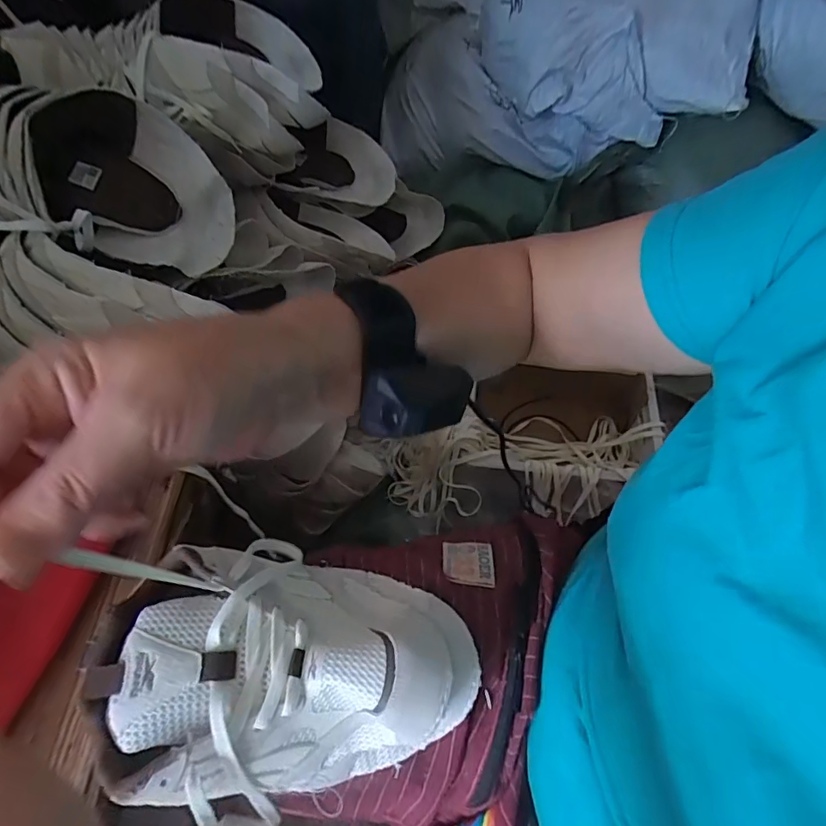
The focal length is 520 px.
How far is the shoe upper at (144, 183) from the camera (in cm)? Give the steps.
Edge pixels: (33, 116), (230, 249)
True size ≈ 24.0 cm
Size in pixels = √((230 − 33)² + (249 − 116)²) = 238 px
Depth = focal length × true size ÷ size in pixels = 520 × 24.0 ÷ 238 = 52.4 cm
